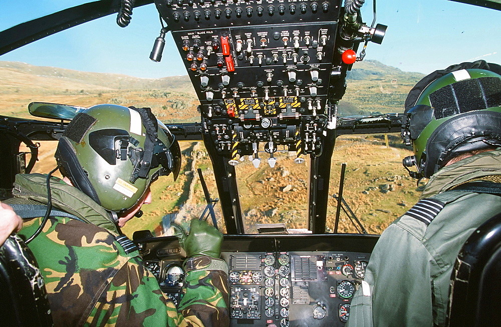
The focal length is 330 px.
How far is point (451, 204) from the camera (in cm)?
55.6
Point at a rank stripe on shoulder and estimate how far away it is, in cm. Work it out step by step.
Location: (426, 210)
Endpoints: (407, 215), (445, 204)
Size in the image = √((445 − 407)² + (215 − 204)²) = 40 px
Physical size ≈ 6.7 cm
Depth = focal length × physical size / size in the image = 330 × 6.7 / 40 = 55.3 cm
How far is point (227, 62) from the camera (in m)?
0.960
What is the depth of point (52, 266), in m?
0.608
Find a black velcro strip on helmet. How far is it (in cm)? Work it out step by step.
Location: (79, 127)
Endpoints: (68, 138), (90, 115)
Size in the image = √((90 − 68)² + (138 − 115)²) = 32 px
Physical size ≈ 7.2 cm
Depth = focal length × physical size / size in the image = 330 × 7.2 / 32 = 74.2 cm
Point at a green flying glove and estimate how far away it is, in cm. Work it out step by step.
Location: (200, 239)
Endpoints: (172, 226), (220, 247)
Size in the image = √((220 − 172)² + (247 − 226)²) = 52 px
Physical size ≈ 15.0 cm
Depth = focal length × physical size / size in the image = 330 × 15.0 / 52 = 95.2 cm
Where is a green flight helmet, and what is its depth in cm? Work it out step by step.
Location: (117, 154)
Endpoints: (55, 155), (180, 152)
Size in the image = √((180 − 55)² + (155 − 152)²) = 125 px
Physical size ≈ 29.1 cm
Depth = focal length × physical size / size in the image = 330 × 29.1 / 125 = 76.8 cm
